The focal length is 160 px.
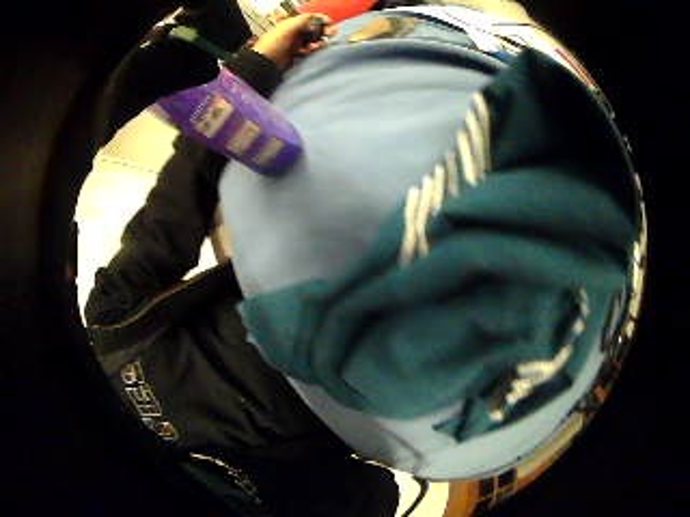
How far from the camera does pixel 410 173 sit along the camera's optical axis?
8.8cm

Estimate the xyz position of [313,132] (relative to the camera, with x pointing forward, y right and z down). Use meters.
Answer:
(0.108, -0.028, -0.091)

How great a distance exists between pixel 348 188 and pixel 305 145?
0.180ft

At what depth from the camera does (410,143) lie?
8.8cm

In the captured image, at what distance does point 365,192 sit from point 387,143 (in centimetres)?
3.8

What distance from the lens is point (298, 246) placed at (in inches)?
4.22

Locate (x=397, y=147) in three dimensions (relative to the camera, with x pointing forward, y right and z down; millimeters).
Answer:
(91, 30, -65)

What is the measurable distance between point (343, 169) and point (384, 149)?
0.097 feet

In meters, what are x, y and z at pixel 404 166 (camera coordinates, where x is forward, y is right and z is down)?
(0.090, 0.033, -0.050)

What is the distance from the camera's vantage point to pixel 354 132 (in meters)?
0.099

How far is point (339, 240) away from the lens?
0.325 ft

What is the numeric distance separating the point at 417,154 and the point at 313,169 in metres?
0.070

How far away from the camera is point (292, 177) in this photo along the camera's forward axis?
0.364 ft

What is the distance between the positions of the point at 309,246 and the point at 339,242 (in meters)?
0.021

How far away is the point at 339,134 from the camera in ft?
0.335

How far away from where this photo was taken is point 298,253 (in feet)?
0.351

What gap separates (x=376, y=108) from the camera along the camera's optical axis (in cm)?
9.5
